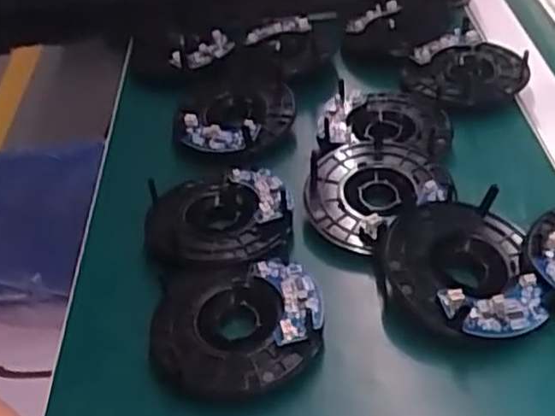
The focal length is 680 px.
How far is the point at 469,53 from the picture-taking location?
0.60 meters

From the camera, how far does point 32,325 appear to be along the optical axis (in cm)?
101.6

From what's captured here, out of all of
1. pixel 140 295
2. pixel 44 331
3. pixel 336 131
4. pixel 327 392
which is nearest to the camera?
pixel 327 392

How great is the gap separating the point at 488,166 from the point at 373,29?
0.695 ft

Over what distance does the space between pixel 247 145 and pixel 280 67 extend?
10.5 cm

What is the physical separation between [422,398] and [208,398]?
0.12 m

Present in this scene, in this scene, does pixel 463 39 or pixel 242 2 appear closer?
pixel 463 39

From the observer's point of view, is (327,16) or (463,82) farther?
(327,16)

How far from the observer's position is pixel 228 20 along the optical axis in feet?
2.20

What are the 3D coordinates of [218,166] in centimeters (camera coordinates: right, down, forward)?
(-4.6, -3.2, 52.6)

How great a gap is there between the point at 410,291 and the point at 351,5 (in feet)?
1.25

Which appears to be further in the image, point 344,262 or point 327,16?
point 327,16

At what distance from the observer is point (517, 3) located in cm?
72.7

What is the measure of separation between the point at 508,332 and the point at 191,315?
0.18 metres

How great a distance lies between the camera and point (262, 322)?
0.41m

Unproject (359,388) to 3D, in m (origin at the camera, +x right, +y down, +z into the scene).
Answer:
(0.046, 0.101, 0.382)

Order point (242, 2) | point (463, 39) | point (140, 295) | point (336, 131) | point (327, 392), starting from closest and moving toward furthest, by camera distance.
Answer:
point (327, 392) → point (140, 295) → point (336, 131) → point (463, 39) → point (242, 2)

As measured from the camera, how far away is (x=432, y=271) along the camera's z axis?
1.332 ft

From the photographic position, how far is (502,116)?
0.55m

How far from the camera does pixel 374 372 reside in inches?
15.39

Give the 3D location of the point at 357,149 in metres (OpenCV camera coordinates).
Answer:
(0.059, -0.044, 0.511)

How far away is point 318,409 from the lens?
37.4 centimetres

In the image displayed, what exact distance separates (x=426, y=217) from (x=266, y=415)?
165 millimetres
